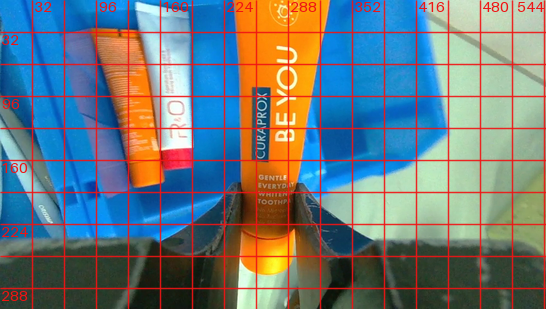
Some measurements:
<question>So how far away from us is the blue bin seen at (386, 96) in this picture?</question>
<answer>31.5 centimetres</answer>
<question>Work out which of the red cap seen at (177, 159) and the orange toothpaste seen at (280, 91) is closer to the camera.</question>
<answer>the orange toothpaste</answer>
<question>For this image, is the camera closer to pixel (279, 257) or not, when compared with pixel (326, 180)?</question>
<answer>yes</answer>
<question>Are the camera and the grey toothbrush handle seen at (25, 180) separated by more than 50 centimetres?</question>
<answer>no</answer>
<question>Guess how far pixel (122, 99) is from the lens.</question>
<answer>24.8 centimetres</answer>
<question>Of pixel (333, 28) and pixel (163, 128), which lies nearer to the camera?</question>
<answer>pixel (163, 128)</answer>
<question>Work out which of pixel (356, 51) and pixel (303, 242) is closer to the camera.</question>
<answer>pixel (303, 242)</answer>
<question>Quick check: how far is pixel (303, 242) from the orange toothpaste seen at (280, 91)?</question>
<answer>6.3 centimetres</answer>
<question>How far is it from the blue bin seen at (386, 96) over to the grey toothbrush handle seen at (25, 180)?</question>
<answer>36.0 centimetres</answer>
